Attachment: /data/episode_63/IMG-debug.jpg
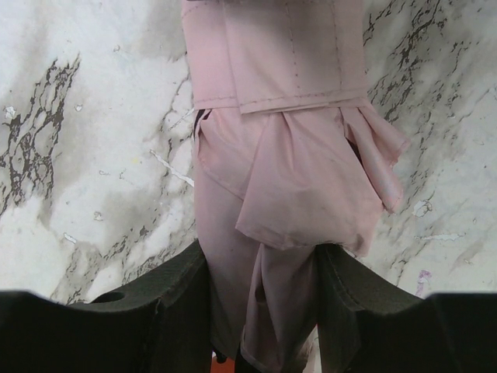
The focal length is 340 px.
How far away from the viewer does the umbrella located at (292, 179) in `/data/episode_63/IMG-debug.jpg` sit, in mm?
Approximately 91 mm.

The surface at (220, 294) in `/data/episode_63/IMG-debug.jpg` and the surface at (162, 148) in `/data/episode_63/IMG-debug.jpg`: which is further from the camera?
It would be the surface at (162, 148) in `/data/episode_63/IMG-debug.jpg`.

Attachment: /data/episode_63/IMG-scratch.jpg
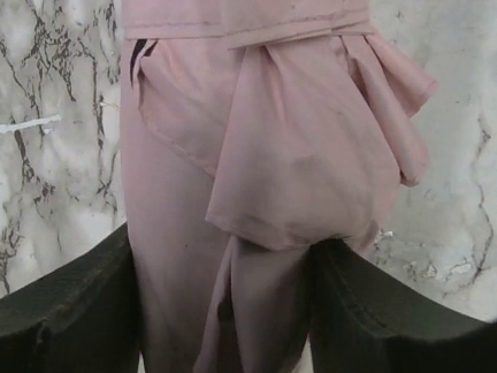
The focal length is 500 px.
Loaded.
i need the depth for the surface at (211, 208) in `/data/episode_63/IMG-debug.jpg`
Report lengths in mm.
Around 103 mm.

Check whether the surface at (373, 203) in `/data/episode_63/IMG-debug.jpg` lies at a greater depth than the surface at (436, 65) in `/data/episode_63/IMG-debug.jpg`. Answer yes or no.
No

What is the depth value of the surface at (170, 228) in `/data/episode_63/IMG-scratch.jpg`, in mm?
Around 110 mm.

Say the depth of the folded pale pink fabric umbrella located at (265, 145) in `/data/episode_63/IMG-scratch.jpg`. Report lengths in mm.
I'd estimate 100 mm.

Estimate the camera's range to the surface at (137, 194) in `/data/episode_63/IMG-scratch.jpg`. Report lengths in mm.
About 111 mm from the camera.

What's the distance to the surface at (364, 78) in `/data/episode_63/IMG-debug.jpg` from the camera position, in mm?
Approximately 96 mm.

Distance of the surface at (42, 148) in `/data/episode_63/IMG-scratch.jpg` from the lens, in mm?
Somewhere near 160 mm.

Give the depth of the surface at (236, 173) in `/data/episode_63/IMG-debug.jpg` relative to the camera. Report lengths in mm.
The surface at (236, 173) in `/data/episode_63/IMG-debug.jpg` sits about 96 mm away.

